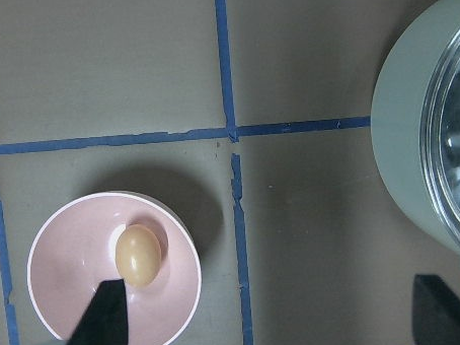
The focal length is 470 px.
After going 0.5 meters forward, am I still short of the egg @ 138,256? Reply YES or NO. NO
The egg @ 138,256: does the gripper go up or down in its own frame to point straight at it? Down
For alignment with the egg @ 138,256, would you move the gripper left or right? Left
